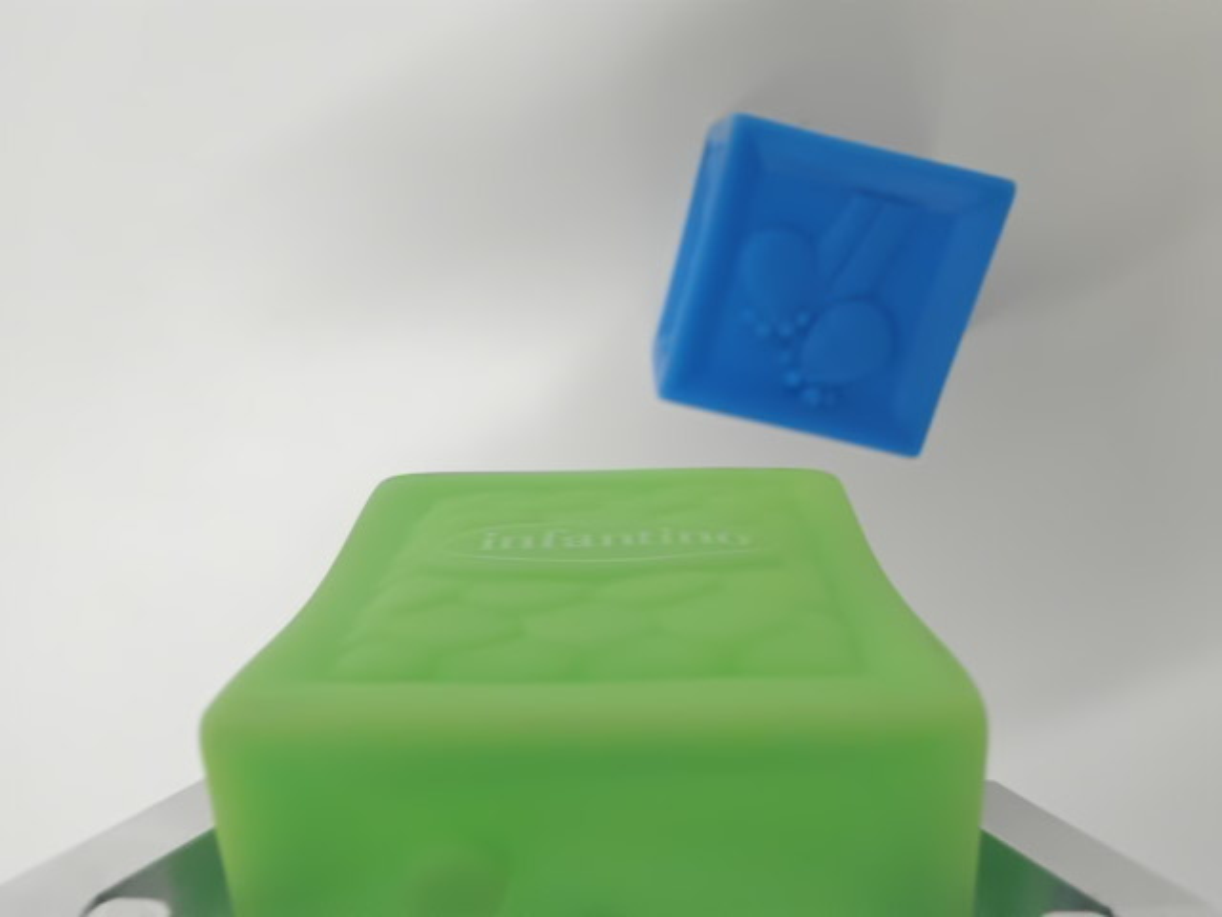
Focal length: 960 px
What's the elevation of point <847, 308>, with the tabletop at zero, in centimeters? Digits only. 5.0
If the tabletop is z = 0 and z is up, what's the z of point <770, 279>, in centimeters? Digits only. 5.0
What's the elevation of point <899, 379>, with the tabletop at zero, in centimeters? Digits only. 5.0
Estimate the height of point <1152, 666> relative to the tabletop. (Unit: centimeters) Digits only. 0.0
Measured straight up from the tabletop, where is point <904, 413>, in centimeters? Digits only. 5.0
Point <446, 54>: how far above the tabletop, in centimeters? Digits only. 0.0
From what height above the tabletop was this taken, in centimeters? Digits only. 23.8
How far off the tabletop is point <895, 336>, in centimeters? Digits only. 5.0
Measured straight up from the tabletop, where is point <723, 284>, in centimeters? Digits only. 5.0
